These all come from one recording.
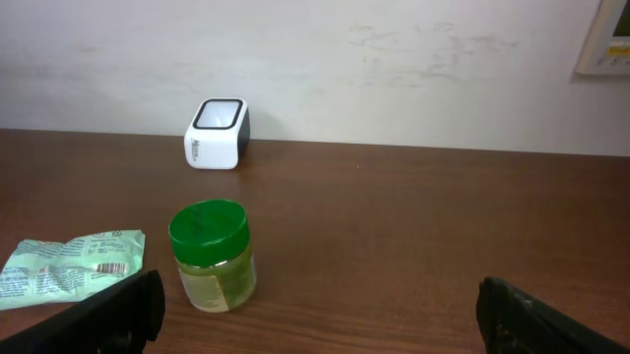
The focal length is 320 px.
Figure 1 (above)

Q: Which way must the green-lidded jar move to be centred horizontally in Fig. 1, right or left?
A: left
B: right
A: B: right
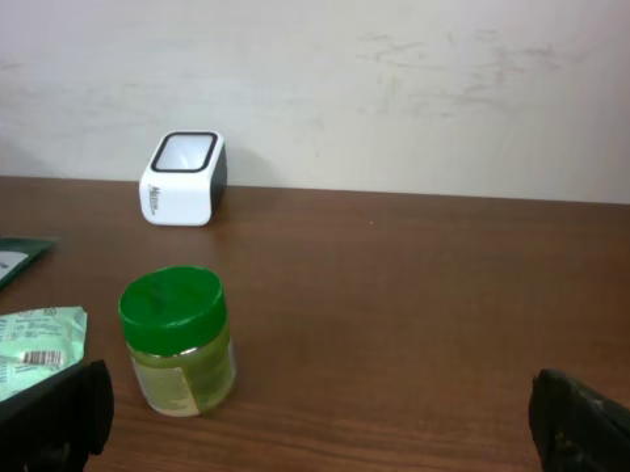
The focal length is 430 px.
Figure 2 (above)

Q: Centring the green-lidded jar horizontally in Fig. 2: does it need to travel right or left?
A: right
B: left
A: A: right
